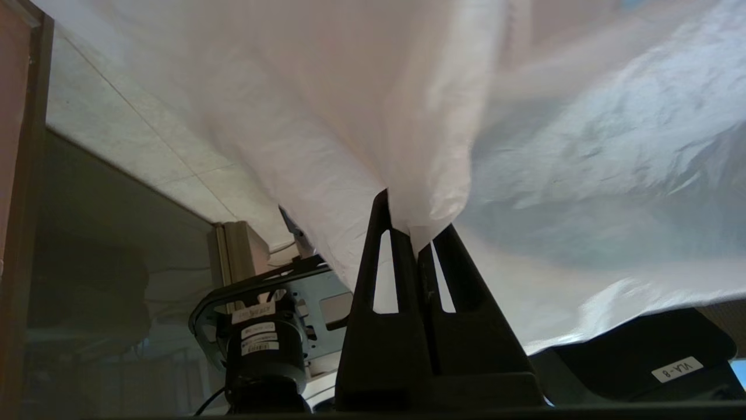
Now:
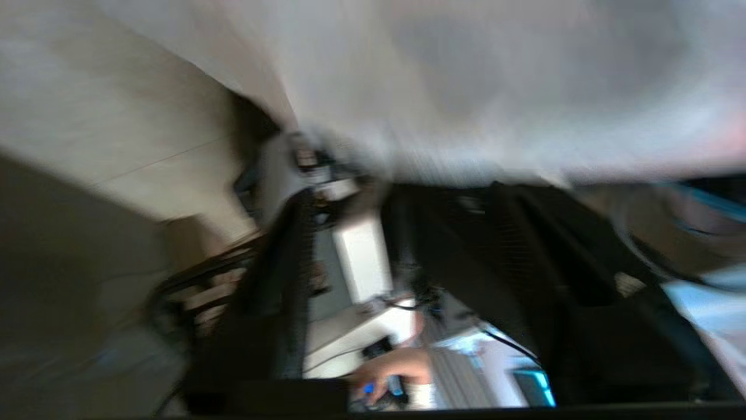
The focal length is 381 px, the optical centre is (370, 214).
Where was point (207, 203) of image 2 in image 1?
[256, 211]
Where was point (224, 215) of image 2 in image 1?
[270, 224]
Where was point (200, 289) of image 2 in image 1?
[246, 305]
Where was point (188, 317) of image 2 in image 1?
[231, 330]
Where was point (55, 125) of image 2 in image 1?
[136, 127]
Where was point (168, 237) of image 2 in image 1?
[216, 238]
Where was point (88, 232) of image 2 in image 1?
[148, 226]
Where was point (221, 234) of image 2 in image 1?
[265, 241]
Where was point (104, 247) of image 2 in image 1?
[158, 242]
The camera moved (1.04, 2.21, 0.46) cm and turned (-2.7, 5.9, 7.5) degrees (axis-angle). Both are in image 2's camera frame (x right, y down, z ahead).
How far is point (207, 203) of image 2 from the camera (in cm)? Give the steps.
In image 1: (256, 211)
Lens distortion: small
Without the rotation = (256, 211) rotated by (2.7, -5.9, -7.5) degrees = (211, 211)
Disparity in y = 211 − 203 = 8 px, too small to triangulate
Depth ≈ 106.3 cm
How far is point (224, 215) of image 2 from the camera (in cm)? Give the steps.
In image 1: (270, 224)
Lens distortion: small
Without the rotation = (270, 224) rotated by (2.7, -5.9, -7.5) degrees = (228, 222)
Disparity in y = 222 − 215 = 7 px, too small to triangulate
Depth ≈ 115.5 cm
